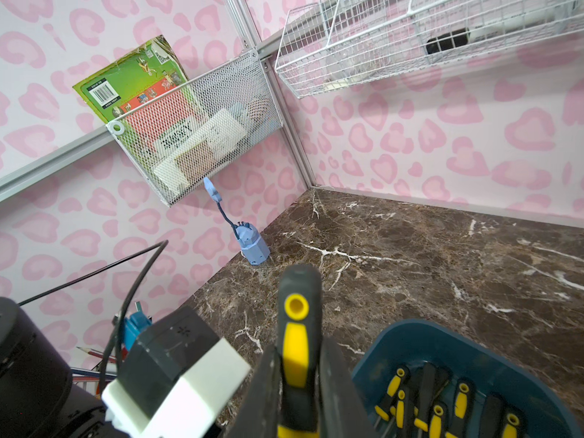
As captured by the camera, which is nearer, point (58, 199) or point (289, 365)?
point (289, 365)

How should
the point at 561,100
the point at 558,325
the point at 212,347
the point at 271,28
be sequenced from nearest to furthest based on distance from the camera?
1. the point at 212,347
2. the point at 558,325
3. the point at 561,100
4. the point at 271,28

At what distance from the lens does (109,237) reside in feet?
1.846

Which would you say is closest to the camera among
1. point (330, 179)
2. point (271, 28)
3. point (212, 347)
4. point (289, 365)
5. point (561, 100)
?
point (289, 365)

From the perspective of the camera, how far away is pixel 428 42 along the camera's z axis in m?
0.257

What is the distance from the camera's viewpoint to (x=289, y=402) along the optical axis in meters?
0.084

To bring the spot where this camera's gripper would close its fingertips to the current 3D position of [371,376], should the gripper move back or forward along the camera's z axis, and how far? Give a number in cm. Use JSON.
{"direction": "forward", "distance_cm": 19.6}

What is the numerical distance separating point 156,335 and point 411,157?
0.562 meters

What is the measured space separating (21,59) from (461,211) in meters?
0.850

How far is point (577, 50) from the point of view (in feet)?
0.969

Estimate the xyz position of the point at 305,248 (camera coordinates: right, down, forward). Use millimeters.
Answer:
(33, 66, 589)

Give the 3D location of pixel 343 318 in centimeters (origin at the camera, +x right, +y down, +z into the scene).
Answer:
(8.5, 15.4, 40.8)

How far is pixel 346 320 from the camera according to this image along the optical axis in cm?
40.1

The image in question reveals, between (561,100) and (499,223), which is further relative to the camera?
(499,223)

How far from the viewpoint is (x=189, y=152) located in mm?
526

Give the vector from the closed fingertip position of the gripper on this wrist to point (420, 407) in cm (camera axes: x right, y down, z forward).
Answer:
(13.3, 13.7, 16.8)

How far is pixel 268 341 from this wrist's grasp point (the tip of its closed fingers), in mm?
377

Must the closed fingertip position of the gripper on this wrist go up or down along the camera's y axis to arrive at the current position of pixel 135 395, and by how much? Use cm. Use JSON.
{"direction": "down", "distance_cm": 1.8}

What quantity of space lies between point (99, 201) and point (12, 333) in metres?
0.515

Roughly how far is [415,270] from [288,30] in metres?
0.530

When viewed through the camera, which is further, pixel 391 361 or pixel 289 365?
pixel 391 361

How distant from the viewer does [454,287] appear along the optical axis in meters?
0.368

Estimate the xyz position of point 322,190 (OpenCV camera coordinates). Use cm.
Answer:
(9.5, -8.4, 76.9)

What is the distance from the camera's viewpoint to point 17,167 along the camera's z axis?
1.505 feet

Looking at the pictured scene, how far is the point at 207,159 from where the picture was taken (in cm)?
54.7

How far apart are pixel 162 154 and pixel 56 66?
0.776 feet

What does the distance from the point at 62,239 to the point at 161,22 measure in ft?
1.602
